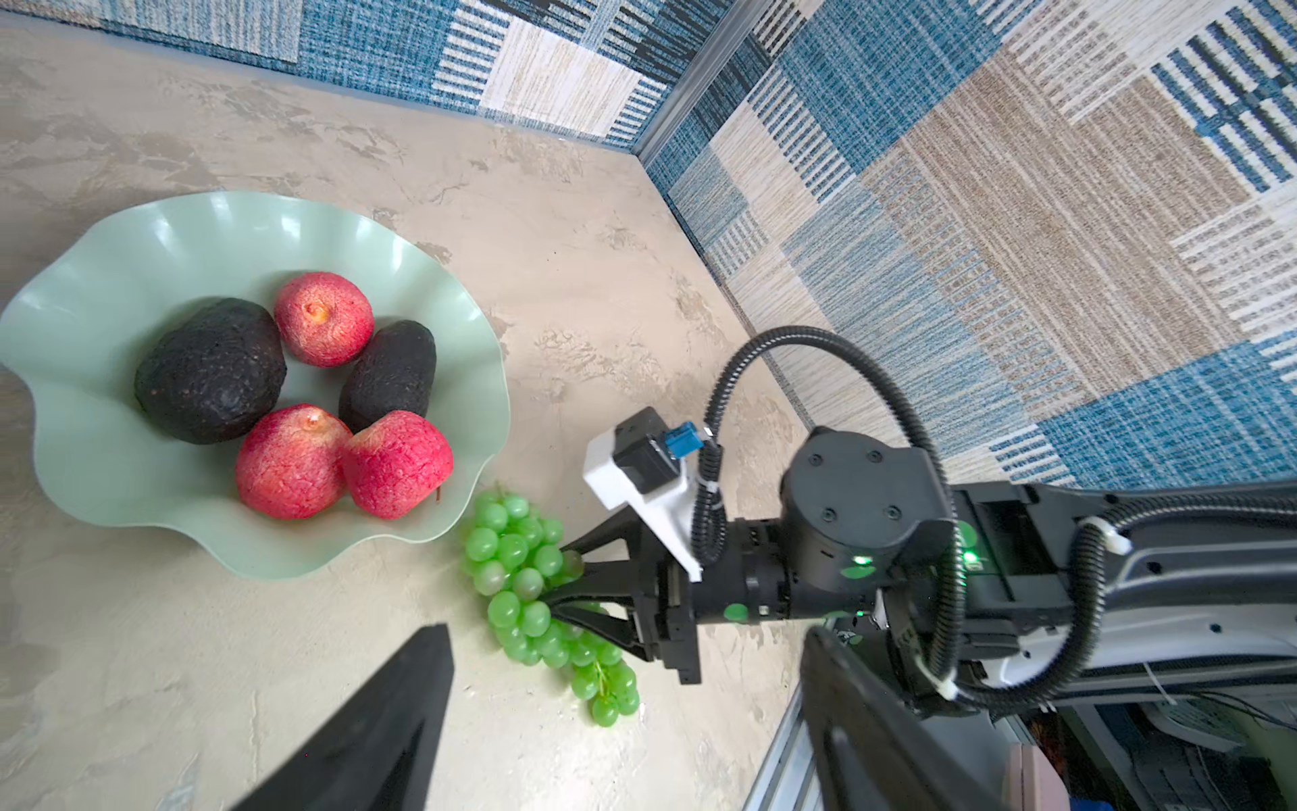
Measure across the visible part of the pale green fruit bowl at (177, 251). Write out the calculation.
Real span ≈ 21.4 cm
Edges: (207, 194), (308, 571)
Span in pixels = √((308 - 207)² + (571 - 194)²) = 390 px
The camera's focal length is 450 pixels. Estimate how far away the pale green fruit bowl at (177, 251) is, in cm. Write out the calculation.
Distance from the camera = focal length · real span / span in pixels = 450 · 21.4 / 390 = 24.7 cm
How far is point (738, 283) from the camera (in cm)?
83.3
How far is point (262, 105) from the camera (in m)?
0.392
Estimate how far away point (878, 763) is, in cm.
6.9
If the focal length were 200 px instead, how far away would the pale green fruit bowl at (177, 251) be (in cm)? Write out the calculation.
Distance from the camera = focal length · real span / span in pixels = 200 · 21.4 / 390 = 11.0 cm
